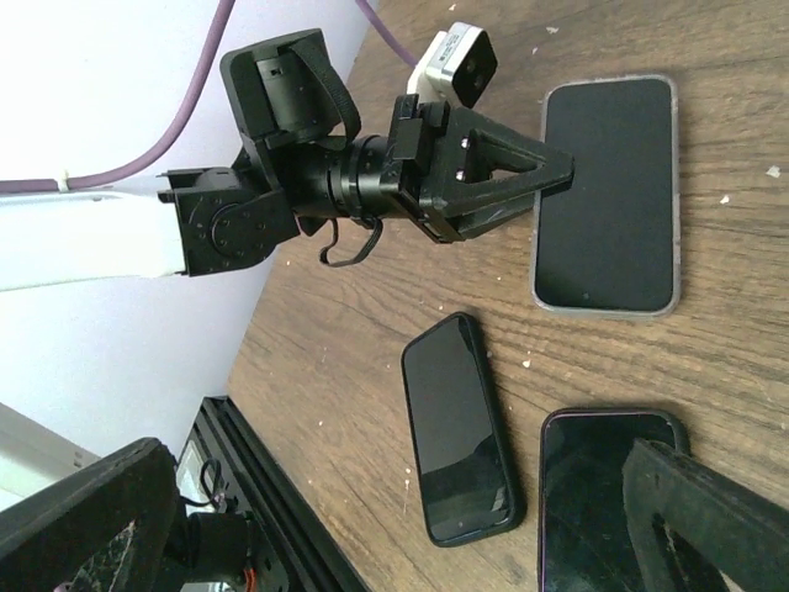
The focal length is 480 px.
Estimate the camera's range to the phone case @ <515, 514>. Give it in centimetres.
27.6 centimetres, roughly.
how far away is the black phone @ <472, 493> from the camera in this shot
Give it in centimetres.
30.1 centimetres.
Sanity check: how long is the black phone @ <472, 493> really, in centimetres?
I'd put the black phone @ <472, 493> at 15.0 centimetres.
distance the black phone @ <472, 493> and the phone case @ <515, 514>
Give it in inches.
Approximately 1.3 inches.
